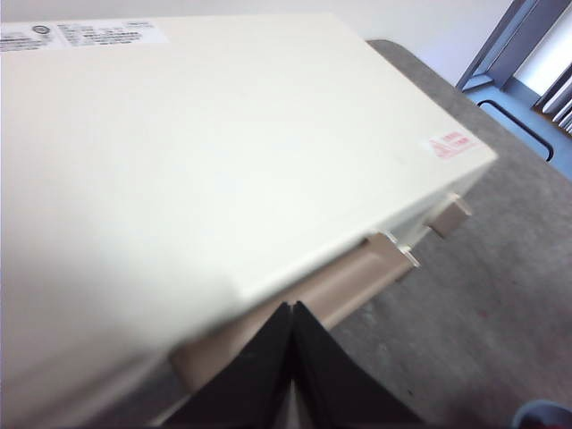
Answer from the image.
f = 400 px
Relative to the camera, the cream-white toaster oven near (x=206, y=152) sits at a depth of 8.2 inches.
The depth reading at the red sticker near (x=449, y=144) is 11.6 inches.
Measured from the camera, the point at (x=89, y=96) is 8.2 inches away.
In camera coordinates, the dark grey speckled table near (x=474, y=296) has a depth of 20.0 inches.
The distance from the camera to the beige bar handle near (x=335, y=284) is 7.9 inches.
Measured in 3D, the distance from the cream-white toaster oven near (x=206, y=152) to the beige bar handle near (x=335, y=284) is 3.7 inches.
